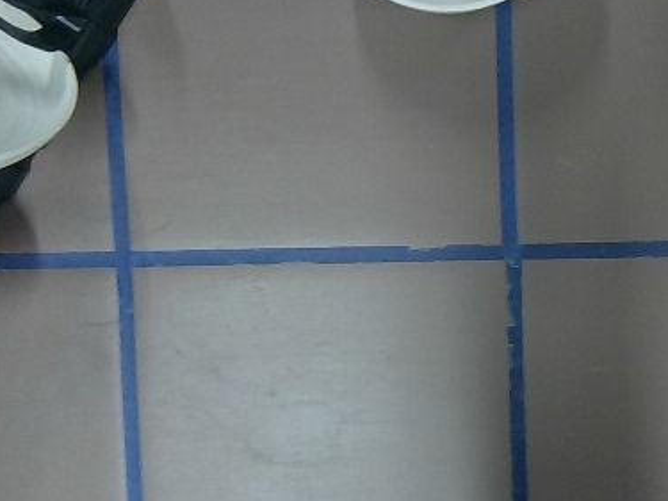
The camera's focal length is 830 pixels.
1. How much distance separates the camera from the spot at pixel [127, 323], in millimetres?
525 mm
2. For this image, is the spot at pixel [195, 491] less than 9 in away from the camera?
No
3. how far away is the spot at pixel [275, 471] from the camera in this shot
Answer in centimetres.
52.0 cm
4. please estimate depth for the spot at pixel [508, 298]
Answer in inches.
19.8 in
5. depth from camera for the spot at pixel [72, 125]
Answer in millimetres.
523 mm
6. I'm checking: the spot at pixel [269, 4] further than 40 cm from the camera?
Yes
